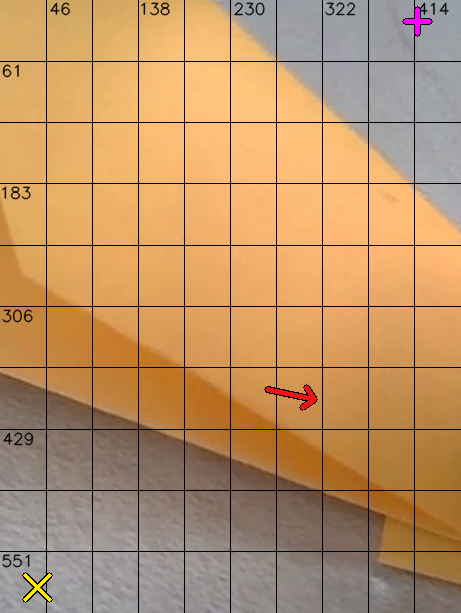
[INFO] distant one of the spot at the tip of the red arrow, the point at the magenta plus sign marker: The point at the magenta plus sign marker
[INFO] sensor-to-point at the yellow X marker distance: 2.8 in
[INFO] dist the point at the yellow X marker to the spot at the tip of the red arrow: 1.3 in
